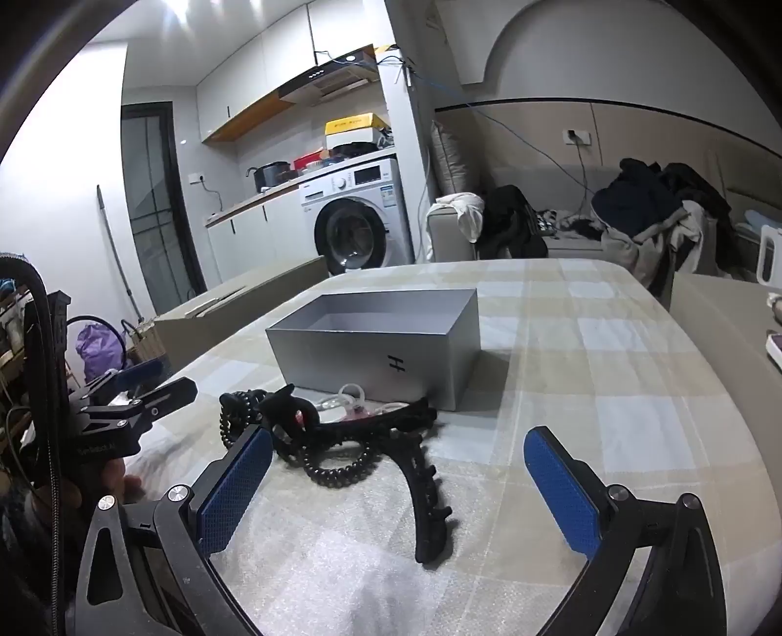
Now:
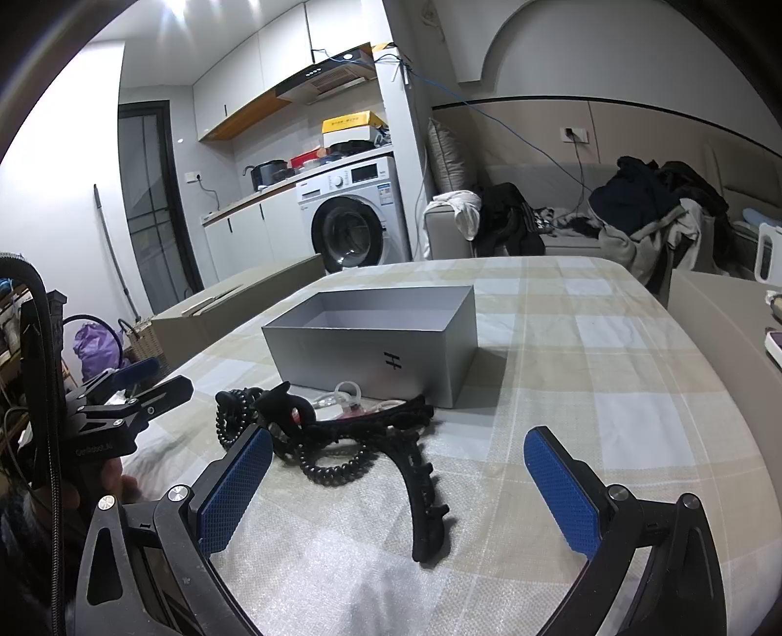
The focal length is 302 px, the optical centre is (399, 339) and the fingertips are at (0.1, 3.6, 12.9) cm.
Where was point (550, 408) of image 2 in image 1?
[552, 412]
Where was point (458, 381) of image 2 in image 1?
[461, 384]
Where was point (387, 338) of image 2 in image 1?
[391, 341]
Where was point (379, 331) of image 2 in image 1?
[382, 334]
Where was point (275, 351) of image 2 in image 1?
[279, 353]
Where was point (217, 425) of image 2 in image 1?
[221, 427]
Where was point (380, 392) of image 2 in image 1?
[383, 395]
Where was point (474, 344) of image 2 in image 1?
[477, 347]
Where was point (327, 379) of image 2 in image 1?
[331, 382]
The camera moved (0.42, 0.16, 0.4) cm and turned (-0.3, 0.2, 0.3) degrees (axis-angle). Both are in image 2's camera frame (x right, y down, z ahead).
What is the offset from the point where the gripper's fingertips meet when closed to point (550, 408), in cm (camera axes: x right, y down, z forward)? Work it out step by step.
Same point in image 1: (552, 412)
Lens distortion: too large to triangulate
Depth ≈ 19.8 cm
Right of the camera ≈ 11.1 cm
Down from the camera ≈ 5.0 cm
Offset = (right, down, depth) − fingertips = (11.1, 5.0, 19.8) − (0.1, 3.6, 12.9) = (11.0, 1.4, 6.9) cm
If I closed now, would that point be between the fingertips? no
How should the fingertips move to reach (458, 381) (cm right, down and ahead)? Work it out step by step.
Same point in image 1: (461, 384)
Lens distortion: small
Without the rotation = (461, 384) rotated by (0.3, -0.2, -0.3) degrees = (460, 382)
Disparity in x = 460 − 458 = 2 px, too small to triangulate
Depth ≈ 23.4 cm
Right of the camera = (x − centre x) × depth / focal length = (458 − 399) × 23.4 / 302 = 4.6 cm
Down from the camera = (y − centre y) × depth / focal length = (381 − 339) × 23.4 / 302 = 3.3 cm
Offset = (right, down, depth) − fingertips = (4.6, 3.3, 23.4) − (0.1, 3.6, 12.9) = (4.5, -0.3, 10.5) cm
If I closed now, would that point be between the fingertips? no
